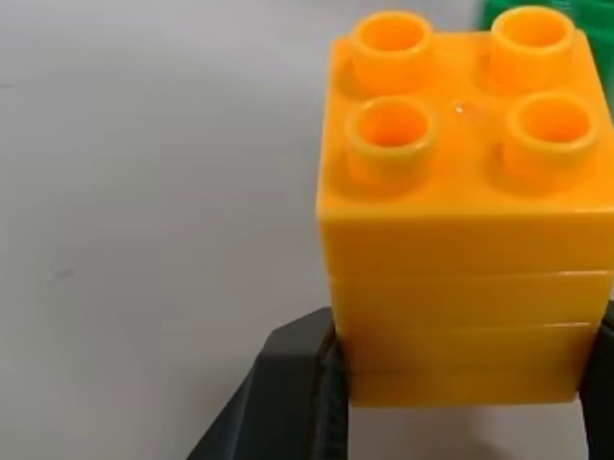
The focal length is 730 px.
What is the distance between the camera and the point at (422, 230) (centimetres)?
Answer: Around 7.6 cm.
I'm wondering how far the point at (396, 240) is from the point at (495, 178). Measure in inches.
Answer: It's about 0.5 in.
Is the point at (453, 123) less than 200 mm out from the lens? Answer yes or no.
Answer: Yes.
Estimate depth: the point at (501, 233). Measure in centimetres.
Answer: Depth: 7.5 cm.
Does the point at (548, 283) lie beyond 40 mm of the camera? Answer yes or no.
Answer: Yes.
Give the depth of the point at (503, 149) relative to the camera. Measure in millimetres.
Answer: 77 mm or so.
